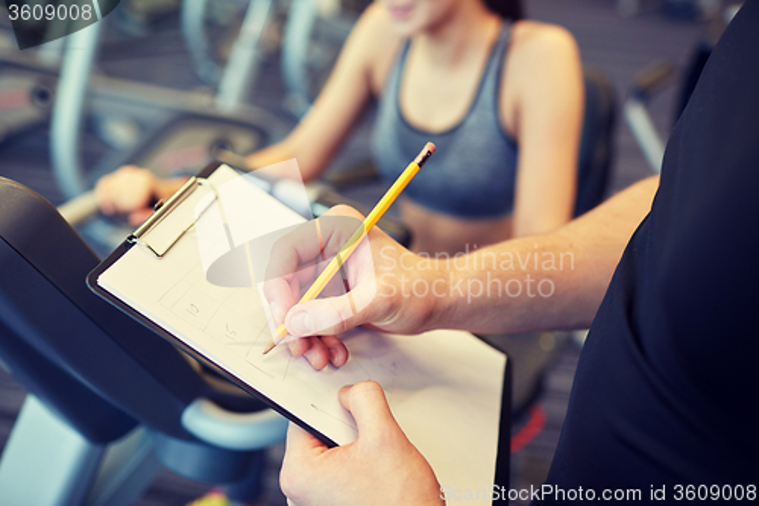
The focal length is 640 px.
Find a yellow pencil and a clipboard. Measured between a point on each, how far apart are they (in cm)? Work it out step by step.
Yellow pencil: pixel (359, 236), depth ~ 45.6 cm
Clipboard: pixel (287, 382), depth ~ 41.2 cm
Offset in the image plane ~ 10.5 cm
Depth offset = 45.6 - 41.2 = 4.4 cm
Straight-line distance = sqrt(offset in the image plane**2 + depth offset**2) = sqrt(10.5**2 + 4.4**2) = 11.4 cm
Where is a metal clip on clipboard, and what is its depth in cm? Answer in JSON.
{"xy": [166, 211], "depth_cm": 42.9}
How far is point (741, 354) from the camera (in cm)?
31.8
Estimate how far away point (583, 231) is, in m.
0.53
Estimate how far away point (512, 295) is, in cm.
50.5
